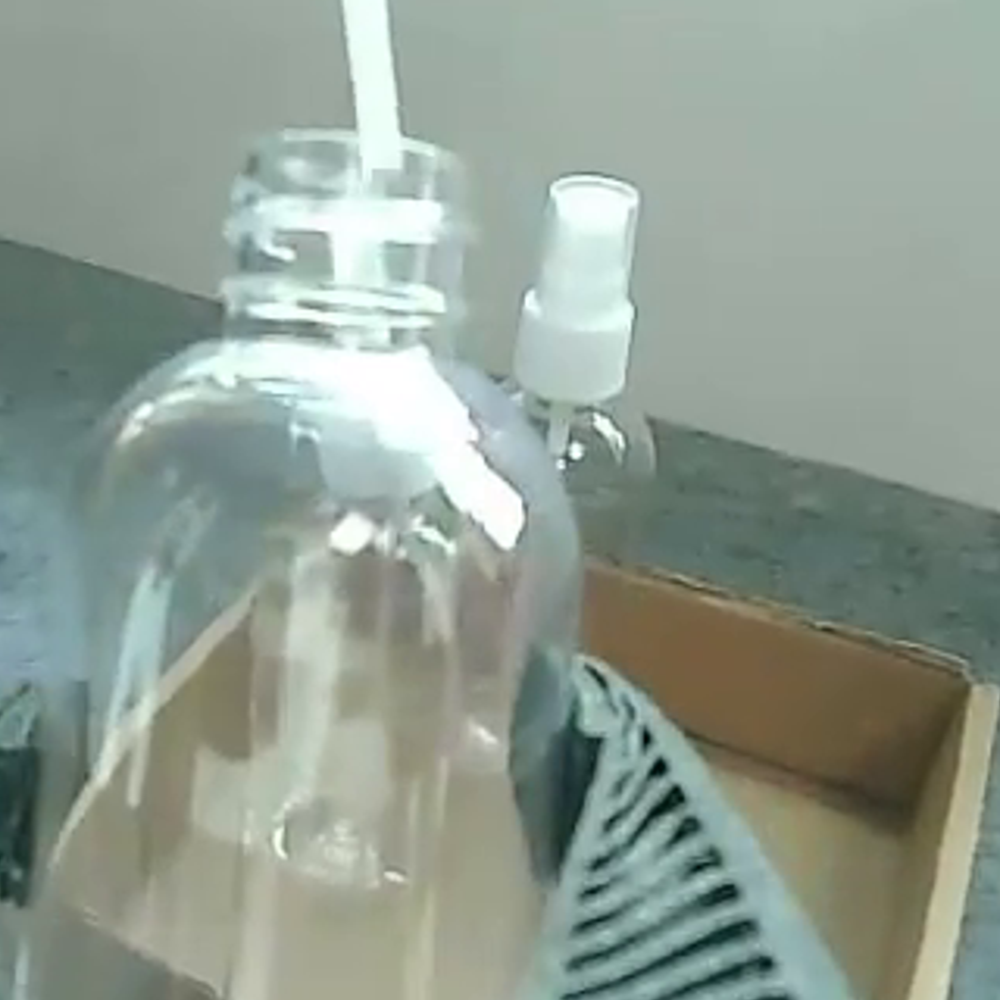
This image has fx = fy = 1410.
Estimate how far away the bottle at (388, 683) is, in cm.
13.0
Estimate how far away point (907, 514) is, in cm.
45.0
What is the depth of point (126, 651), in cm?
13.0
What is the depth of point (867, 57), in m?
0.427
